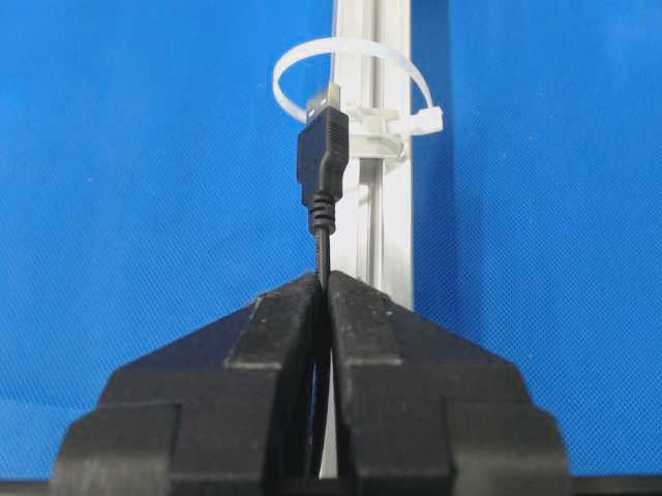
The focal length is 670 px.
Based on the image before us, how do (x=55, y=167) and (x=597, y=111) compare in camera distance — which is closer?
(x=55, y=167)

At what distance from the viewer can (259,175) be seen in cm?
25.9

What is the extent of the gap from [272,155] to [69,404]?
0.117 metres

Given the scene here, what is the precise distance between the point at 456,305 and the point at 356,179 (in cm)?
5.9

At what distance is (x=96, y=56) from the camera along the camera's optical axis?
277 millimetres

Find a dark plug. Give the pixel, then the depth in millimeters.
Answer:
(323, 155), 150 millimeters

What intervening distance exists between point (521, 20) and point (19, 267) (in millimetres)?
233

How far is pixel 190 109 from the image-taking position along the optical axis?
27.0 centimetres

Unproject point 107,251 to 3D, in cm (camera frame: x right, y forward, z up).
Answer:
(-7.9, 24.2, 0.2)

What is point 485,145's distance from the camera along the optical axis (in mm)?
272

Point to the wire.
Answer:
[323, 249]

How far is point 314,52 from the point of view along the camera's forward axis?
18.7cm

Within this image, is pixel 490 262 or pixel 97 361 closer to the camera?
pixel 97 361

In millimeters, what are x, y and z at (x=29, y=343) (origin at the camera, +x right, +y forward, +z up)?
(-100, 227, -29)

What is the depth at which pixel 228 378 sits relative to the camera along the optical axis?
9.3 cm

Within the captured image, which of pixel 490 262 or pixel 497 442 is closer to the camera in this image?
pixel 497 442

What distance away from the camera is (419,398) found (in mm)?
86

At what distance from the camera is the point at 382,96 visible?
24.3 cm

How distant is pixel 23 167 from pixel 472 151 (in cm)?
17.4
